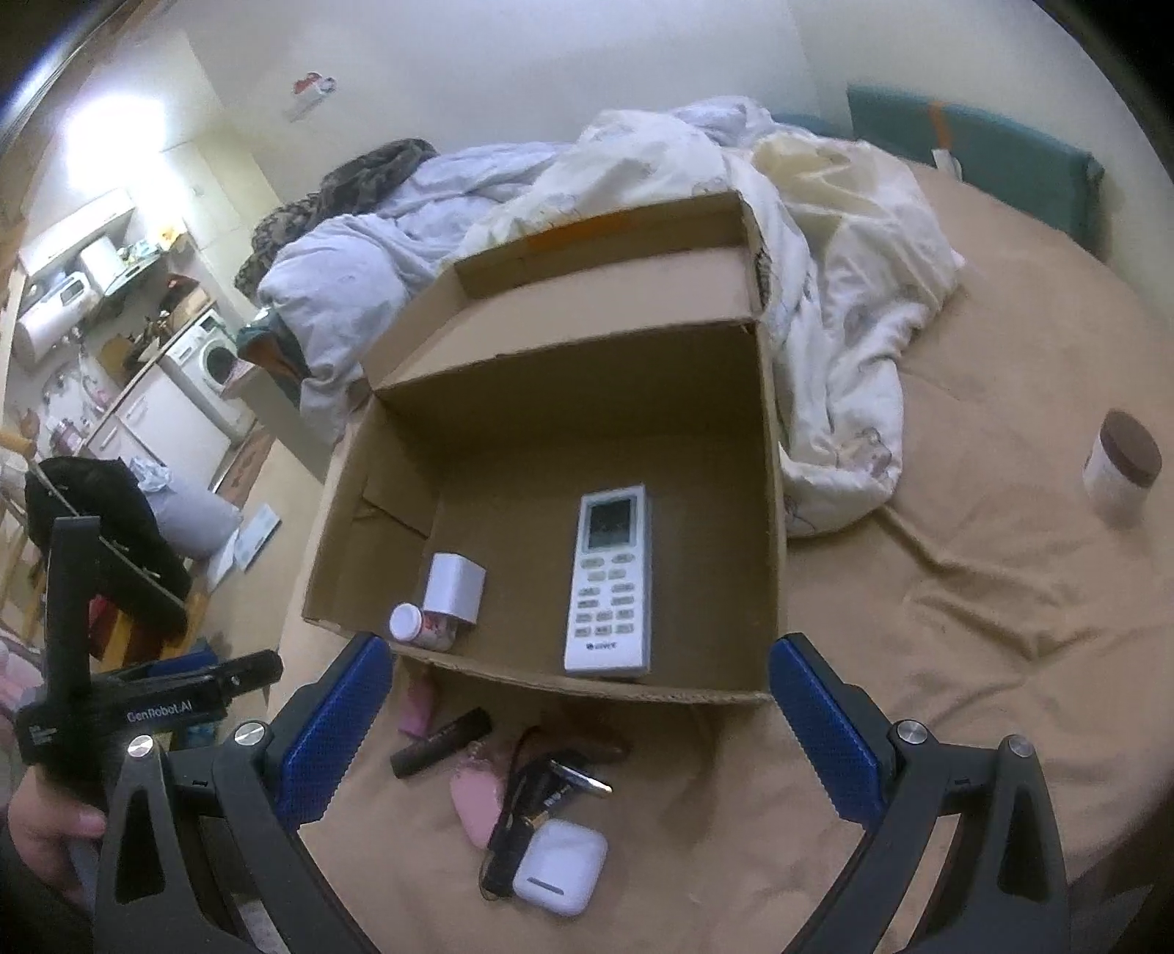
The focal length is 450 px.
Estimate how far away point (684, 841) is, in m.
0.18
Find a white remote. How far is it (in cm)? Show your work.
Position in the image: (611, 580)
Endpoints: (571, 580), (651, 580)
Span in the image = 651 - 571 = 80 px
True span ≈ 4.7 cm
Distance = focal length × true span / span in the image = 450 × 4.7 / 80 = 26.4 cm
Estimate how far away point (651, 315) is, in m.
0.24
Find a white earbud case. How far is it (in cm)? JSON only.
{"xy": [562, 867], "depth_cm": 18.0}
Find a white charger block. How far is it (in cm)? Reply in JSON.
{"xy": [457, 585], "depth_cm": 29.7}
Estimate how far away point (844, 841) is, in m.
0.15
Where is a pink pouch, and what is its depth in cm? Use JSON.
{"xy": [474, 804], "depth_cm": 21.4}
